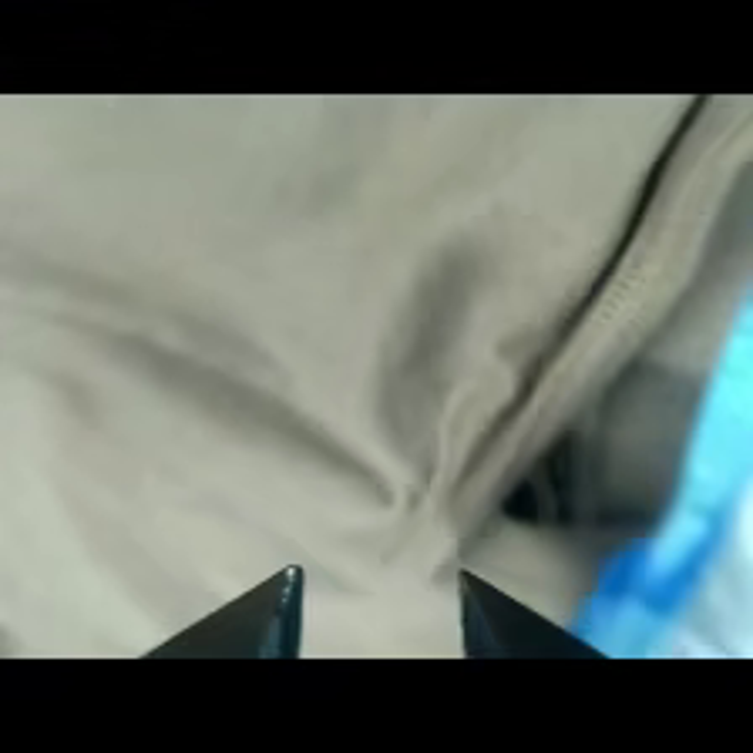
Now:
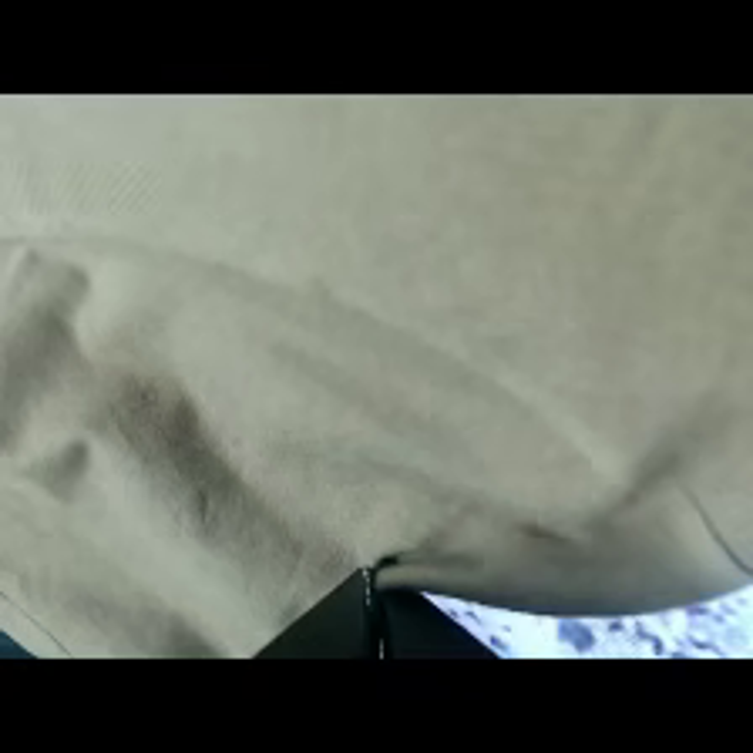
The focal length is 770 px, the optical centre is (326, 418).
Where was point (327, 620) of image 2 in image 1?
on the gripper
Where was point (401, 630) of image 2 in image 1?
on the gripper
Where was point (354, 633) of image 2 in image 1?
on the gripper
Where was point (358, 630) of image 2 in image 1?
on the gripper
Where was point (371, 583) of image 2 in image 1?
on the gripper
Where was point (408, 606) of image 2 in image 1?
on the gripper
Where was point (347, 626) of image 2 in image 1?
on the gripper
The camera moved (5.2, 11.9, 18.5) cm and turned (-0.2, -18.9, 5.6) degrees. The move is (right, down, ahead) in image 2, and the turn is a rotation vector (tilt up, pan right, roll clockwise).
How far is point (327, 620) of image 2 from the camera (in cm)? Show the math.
Match in image 1: it moves with the camera, so can't triangulate
Depth ≈ 15.4 cm
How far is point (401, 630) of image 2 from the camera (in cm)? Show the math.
Match in image 1: it moves with the camera, so can't triangulate
Depth ≈ 15.0 cm
